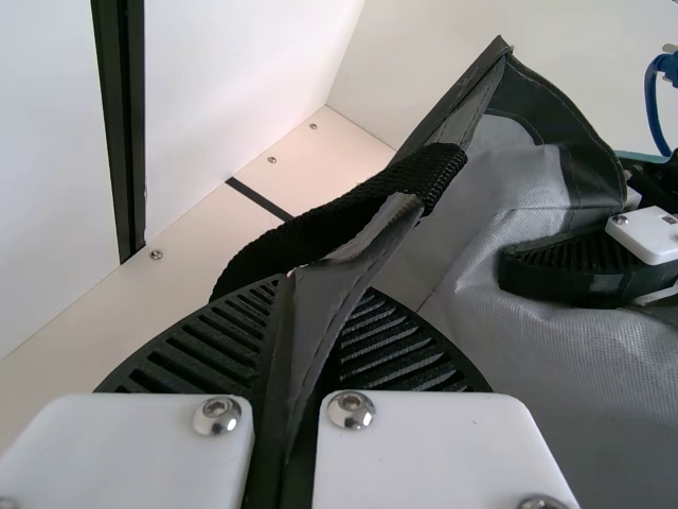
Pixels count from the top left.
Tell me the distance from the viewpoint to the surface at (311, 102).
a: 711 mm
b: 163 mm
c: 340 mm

a

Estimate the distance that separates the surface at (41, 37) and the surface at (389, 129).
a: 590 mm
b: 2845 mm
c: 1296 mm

a

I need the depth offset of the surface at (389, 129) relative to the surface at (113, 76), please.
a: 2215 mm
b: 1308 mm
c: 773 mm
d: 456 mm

d

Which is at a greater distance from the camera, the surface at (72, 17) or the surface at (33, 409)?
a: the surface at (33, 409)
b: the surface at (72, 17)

a

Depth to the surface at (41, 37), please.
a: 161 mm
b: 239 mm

b

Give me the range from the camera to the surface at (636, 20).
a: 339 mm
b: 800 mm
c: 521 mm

c

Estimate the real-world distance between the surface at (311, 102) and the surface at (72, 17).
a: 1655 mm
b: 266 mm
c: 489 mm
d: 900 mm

c

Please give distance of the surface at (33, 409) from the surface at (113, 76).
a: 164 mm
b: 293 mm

b

